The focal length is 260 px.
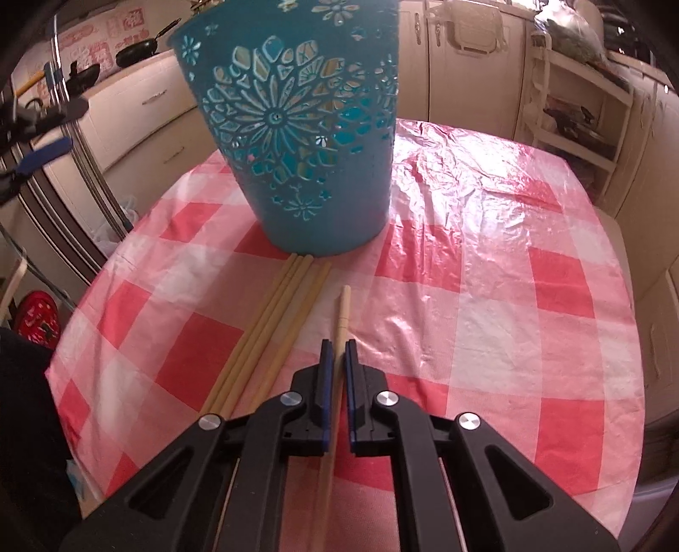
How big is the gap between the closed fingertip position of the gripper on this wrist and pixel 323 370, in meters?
0.035

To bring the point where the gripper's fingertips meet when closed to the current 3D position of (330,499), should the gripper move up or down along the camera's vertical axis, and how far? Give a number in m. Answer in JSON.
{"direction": "down", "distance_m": 0.059}

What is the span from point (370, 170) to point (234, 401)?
0.470ft

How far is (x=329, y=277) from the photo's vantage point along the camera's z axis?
164 millimetres

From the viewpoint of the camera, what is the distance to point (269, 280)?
168mm

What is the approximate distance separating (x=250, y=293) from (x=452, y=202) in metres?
0.171

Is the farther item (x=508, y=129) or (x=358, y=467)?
(x=508, y=129)

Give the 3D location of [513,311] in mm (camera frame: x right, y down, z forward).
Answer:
(105, 16, 131)

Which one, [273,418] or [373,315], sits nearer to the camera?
[273,418]

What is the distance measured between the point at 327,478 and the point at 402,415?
0.060 meters

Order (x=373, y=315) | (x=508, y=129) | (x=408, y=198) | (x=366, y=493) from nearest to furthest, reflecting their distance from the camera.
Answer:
1. (x=366, y=493)
2. (x=373, y=315)
3. (x=408, y=198)
4. (x=508, y=129)

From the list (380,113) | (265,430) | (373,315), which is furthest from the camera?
(373,315)

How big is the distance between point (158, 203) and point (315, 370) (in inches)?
11.90

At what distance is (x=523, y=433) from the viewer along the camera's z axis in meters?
0.089

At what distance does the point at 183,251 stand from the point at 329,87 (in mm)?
184

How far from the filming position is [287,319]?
0.488ft

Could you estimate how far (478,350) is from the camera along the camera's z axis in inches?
4.77

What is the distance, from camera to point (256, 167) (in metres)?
0.118

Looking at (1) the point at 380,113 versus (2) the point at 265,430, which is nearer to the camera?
(2) the point at 265,430

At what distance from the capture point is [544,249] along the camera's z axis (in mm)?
154

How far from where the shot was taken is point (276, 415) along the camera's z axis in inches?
2.73

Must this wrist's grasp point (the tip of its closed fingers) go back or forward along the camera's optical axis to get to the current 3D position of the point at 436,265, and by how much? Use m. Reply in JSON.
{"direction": "forward", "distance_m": 0.029}

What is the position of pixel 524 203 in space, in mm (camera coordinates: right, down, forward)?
(169, -74, 186)

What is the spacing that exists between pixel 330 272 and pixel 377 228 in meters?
0.045

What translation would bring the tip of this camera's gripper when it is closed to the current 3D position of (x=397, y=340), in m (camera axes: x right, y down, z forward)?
(0.029, -0.007, 0.003)

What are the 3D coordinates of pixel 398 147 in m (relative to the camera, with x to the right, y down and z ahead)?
(0.066, -0.153, 0.258)

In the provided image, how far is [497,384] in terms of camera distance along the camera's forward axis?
4.25 inches
